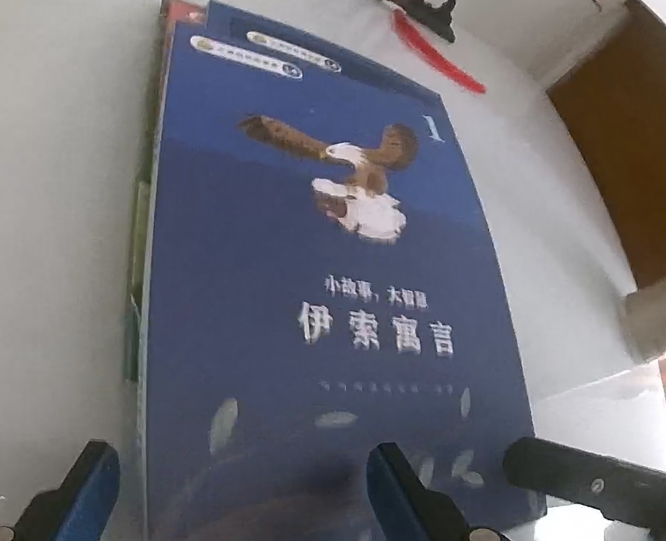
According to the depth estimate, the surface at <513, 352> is 19 centimeters from the camera.
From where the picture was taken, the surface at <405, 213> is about 19 centimeters away.
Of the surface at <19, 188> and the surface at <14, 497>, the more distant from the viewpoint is the surface at <19, 188>.
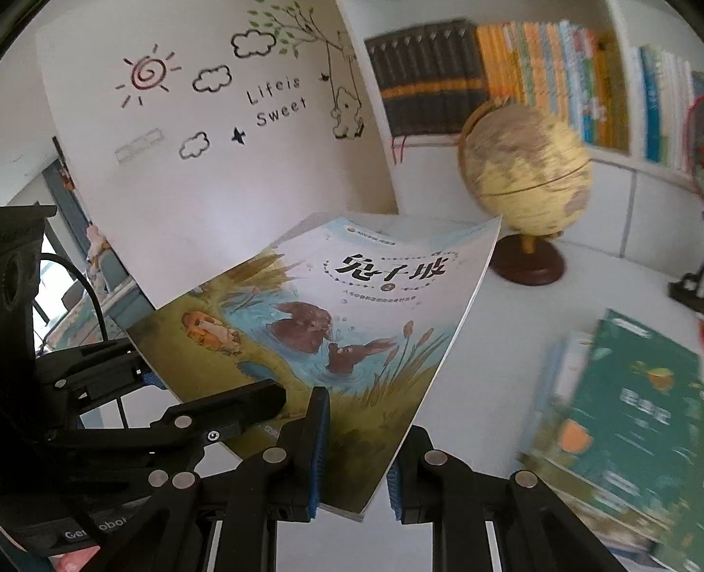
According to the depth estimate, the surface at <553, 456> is 18 centimeters from the camera.
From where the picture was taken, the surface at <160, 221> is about 120 centimeters away.
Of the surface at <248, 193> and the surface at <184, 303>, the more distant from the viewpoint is the surface at <248, 193>.
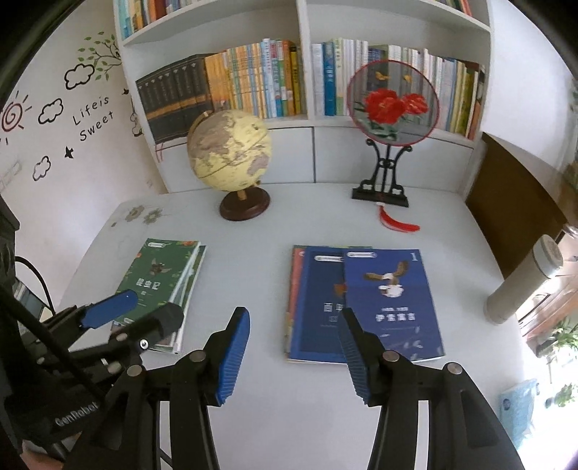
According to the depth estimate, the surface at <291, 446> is 23 centimeters from the camera.
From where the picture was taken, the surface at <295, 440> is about 24 centimeters away.
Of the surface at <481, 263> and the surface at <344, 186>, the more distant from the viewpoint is the surface at <344, 186>.
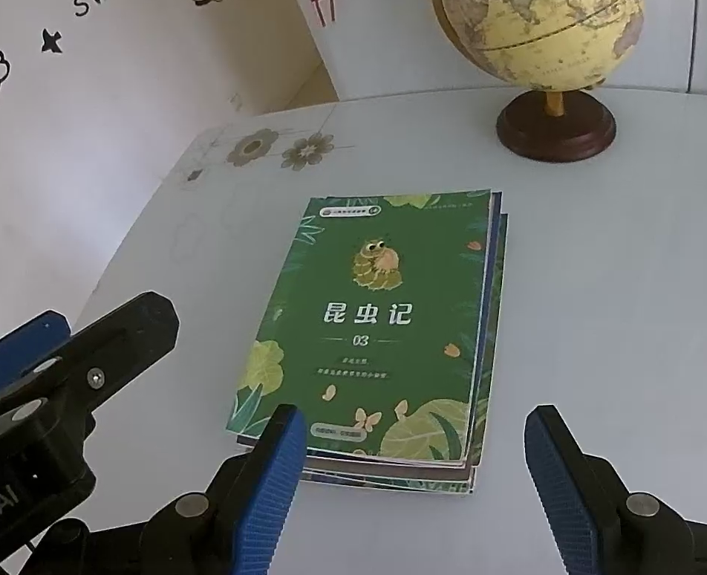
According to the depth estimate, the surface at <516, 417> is 30 centimeters from the camera.
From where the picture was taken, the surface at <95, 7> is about 121 centimeters away.
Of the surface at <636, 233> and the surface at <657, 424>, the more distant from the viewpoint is the surface at <636, 233>.
